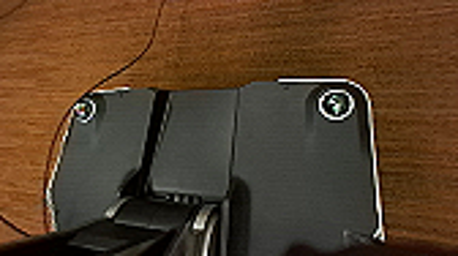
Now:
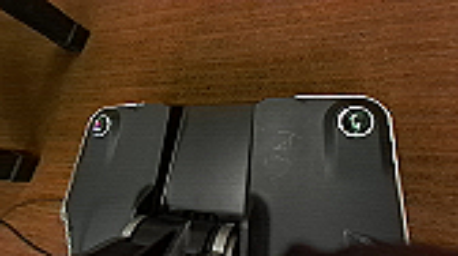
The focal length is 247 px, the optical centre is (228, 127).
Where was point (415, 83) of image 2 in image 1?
[399, 70]
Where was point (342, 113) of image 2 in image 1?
[323, 96]
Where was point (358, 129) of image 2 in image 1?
[337, 112]
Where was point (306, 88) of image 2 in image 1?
[294, 75]
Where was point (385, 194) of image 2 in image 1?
[362, 175]
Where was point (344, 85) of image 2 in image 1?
[331, 72]
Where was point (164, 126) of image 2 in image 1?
[151, 110]
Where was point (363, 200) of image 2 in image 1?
[341, 180]
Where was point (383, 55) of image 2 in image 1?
[369, 43]
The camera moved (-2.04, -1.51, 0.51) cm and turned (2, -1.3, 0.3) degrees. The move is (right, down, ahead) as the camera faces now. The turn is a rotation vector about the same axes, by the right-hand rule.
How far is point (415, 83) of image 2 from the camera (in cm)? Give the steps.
Same point in image 1: (399, 70)
Lens distortion: small
Corrected for the turn = (399, 70) rotated by (-2, 1.3, -0.3) degrees = (406, 77)
Parallax in x = 406 - 415 = -9 px, too small to triangulate
Depth by eye ≈ 63.0 cm
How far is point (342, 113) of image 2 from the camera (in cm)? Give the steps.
Same point in image 1: (323, 96)
Lens distortion: small
Corrected for the turn = (323, 96) rotated by (-2, 1.3, -0.3) degrees = (329, 104)
Parallax in x = 329 - 342 = -13 px
Pixels from centre = 329 - 228 = 101 px
Depth = (focal length · move right - pixels from centre · move ahead) / parallax = (247 · (-2.04) - 101 · 0.51) / (-13) = (-503.88 - 51.51) / (-13) = -555.39 / (-13) = 42.7 cm
